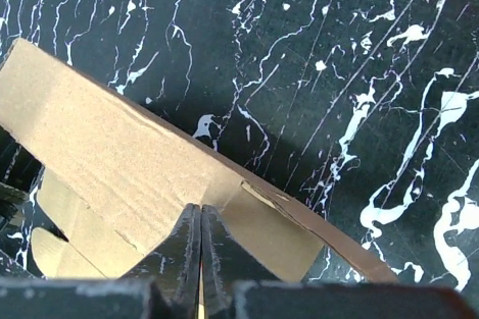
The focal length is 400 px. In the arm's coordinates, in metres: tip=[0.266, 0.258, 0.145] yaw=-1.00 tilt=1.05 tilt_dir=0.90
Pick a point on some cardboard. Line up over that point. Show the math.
Cardboard: at (125, 172)
Spot straight below the gripper: (302, 208)
Offset right in the picture ≈ -0.043 m
Offset up in the picture ≈ 0.018 m
Picture right, in the arm's axes = (cos(yaw), sin(yaw)) = (cos(-1.00), sin(-1.00)) = (0.540, -0.841)
Picture up, in the arm's axes = (-sin(yaw), cos(yaw)) = (0.841, 0.540)
Move = offset right × picture right + offset up × picture up = -0.043 × (0.540, -0.841) + 0.018 × (0.841, 0.540) = (-0.008, 0.046) m
Goal = tip + move = (0.266, 0.258) + (-0.008, 0.046) = (0.258, 0.304) m
Length of the move = √((-0.008)² + 0.046²) = 0.047 m
Lined up already (within 0.02 m)? 0.047 ≥ 0.02, so no
